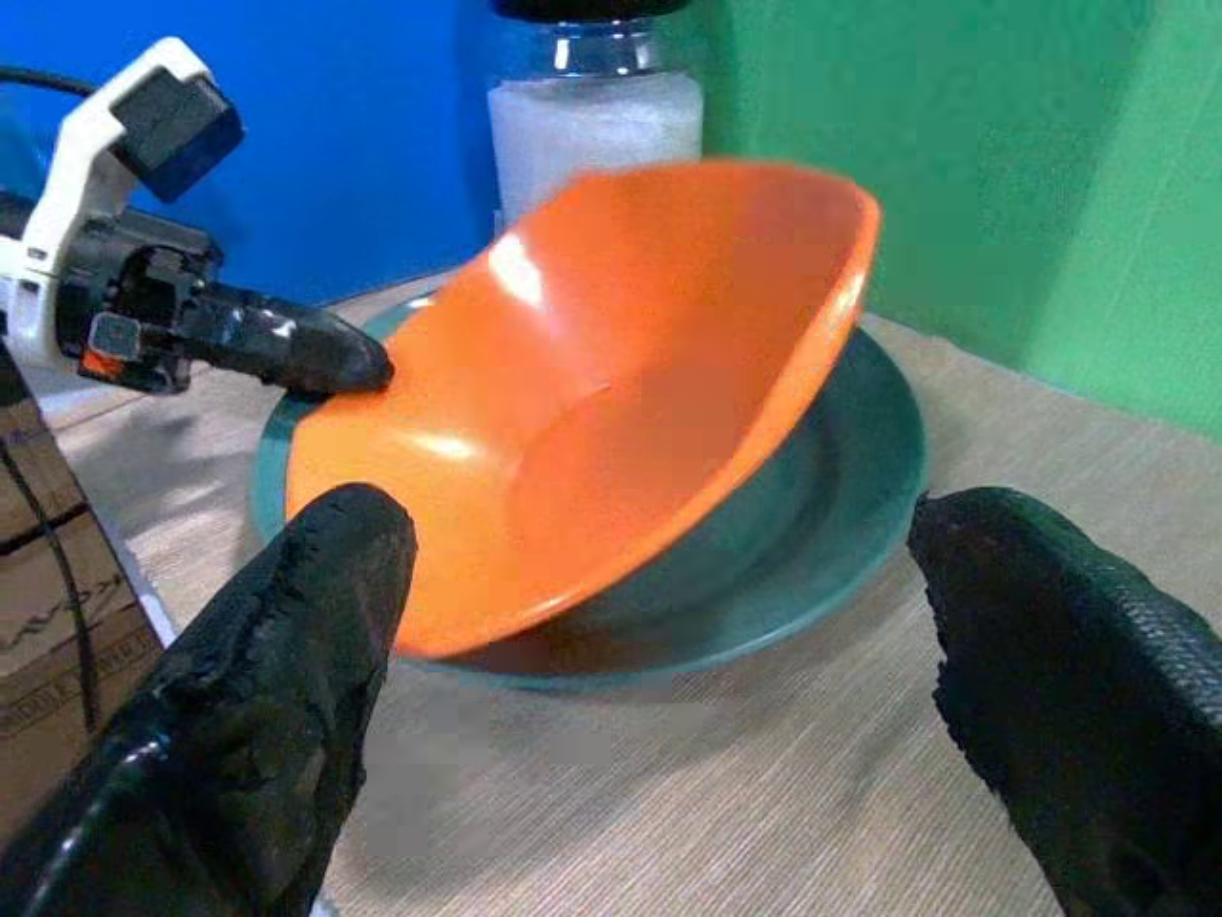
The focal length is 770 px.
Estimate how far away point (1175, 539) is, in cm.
26.6
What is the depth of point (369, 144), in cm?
40.2
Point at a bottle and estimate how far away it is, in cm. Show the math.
Position in the image: (596, 86)
Edges: (489, 111), (701, 111)
Span in pixels = 701 − 489 = 212 px
Actual span ≈ 10.6 cm
Depth = focal length × actual span ÷ span in pixels = 770 × 10.6 ÷ 212 = 38.5 cm
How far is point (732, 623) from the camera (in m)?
0.21
